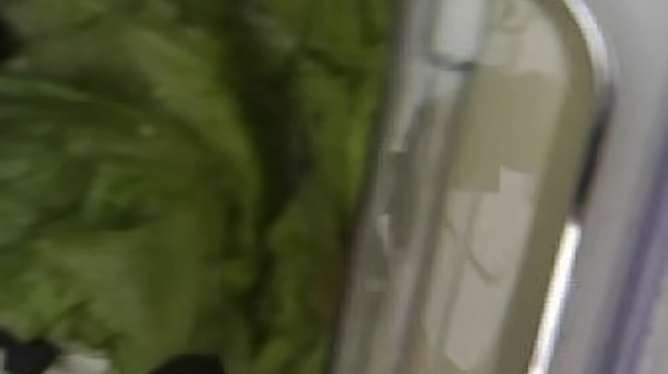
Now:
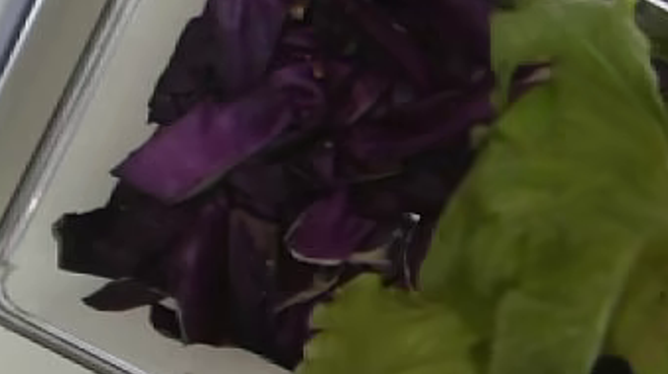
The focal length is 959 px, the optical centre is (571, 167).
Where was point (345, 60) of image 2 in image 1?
out of view
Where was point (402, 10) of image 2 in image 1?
out of view
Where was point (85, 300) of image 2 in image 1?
out of view
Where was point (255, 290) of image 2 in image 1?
out of view
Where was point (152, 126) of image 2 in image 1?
out of view
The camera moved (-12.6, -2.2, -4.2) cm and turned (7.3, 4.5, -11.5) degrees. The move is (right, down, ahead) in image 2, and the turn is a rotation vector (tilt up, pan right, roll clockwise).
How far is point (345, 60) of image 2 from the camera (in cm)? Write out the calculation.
Same point in image 1: out of view, so can't triangulate
Estimated depth ≈ 24.0 cm
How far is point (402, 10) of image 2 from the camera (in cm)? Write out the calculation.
Same point in image 1: out of view, so can't triangulate
Estimated depth ≈ 23.7 cm
